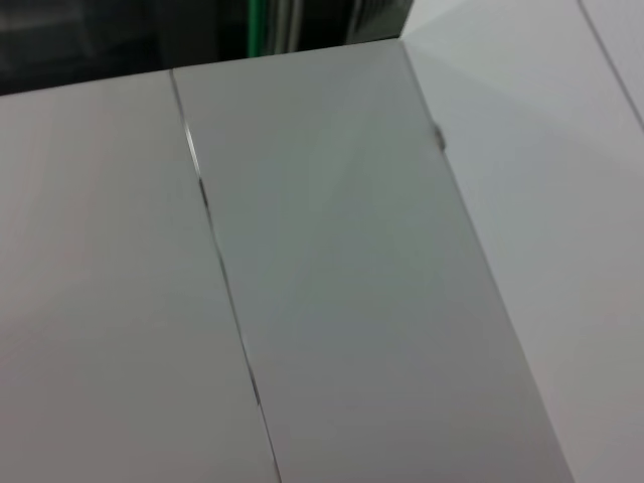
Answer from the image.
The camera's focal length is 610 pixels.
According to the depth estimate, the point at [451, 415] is 0.850m from the camera.
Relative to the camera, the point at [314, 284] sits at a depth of 0.883m.
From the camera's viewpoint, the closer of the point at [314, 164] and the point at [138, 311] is the point at [138, 311].
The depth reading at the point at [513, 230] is 0.868m.
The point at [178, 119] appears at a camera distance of 0.945m.
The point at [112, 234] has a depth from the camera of 0.860m.
